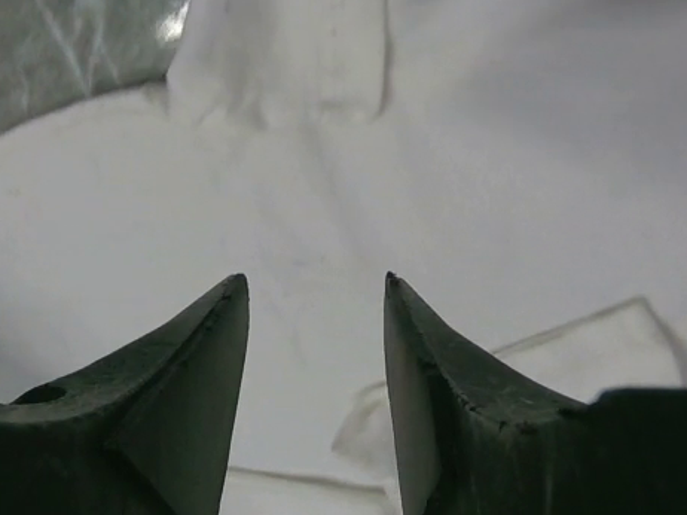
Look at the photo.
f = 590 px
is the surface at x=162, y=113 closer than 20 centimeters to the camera No.
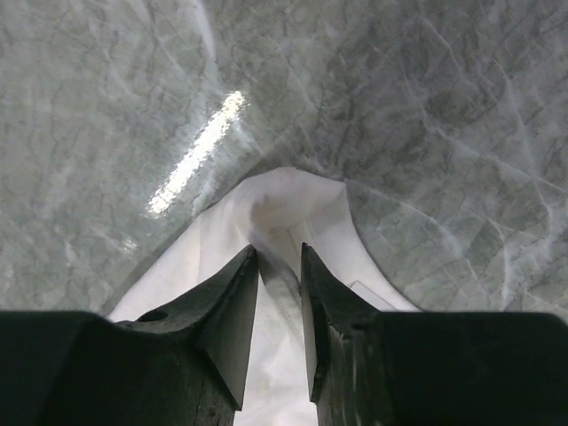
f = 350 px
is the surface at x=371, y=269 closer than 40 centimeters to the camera Yes.
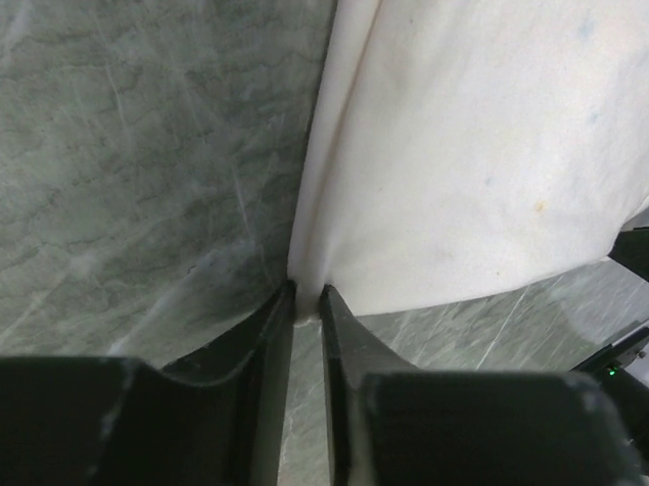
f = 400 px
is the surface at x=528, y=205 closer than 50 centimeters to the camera Yes.
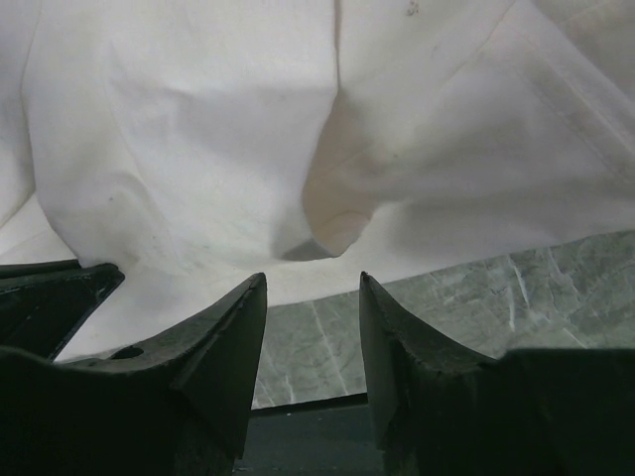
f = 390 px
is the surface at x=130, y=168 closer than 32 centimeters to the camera Yes.
